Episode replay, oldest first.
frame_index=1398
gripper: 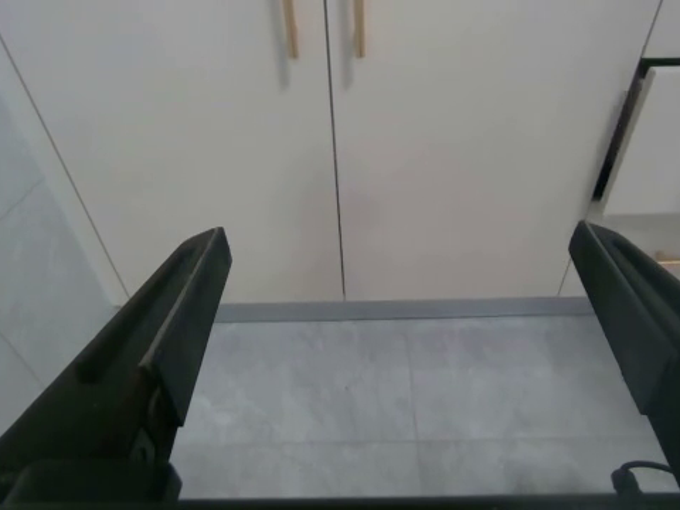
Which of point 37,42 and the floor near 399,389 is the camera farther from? the floor near 399,389
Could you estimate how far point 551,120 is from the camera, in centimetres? approx. 61.8 cm
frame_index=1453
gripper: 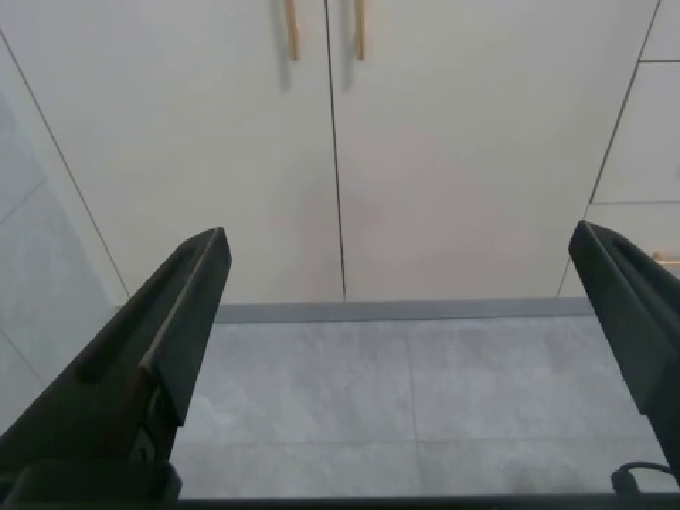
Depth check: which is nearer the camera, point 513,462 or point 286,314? point 513,462
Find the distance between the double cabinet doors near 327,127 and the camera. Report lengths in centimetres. approx. 63.8 cm
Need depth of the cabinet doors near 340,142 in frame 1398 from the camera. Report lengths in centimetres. approx. 64.9 cm
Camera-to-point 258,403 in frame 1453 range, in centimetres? approx. 83.1 cm
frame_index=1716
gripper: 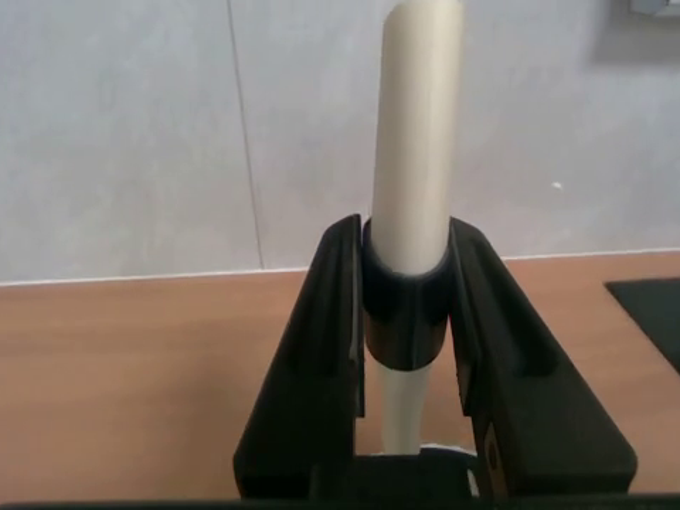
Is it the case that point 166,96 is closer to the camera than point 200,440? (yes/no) no
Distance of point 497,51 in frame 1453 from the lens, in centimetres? approx. 56.5 cm
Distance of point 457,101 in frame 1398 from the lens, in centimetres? approx. 60.4 cm
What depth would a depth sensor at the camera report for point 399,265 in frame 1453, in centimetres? approx. 80.4 cm
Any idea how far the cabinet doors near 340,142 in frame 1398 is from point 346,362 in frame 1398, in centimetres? approx. 44.4 cm
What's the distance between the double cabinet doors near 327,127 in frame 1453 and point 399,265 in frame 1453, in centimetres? approx. 28.3 cm
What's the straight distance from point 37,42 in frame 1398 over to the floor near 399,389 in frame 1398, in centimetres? approx. 74.0 cm
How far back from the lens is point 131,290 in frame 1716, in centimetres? approx. 58.8 cm
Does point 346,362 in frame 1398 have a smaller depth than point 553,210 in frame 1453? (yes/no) no
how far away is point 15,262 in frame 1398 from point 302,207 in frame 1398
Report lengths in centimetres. approx. 39.3 cm
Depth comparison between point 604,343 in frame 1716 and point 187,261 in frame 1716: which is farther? point 187,261 in frame 1716
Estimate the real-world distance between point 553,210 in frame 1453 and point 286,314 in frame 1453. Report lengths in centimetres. approx. 55.7 cm
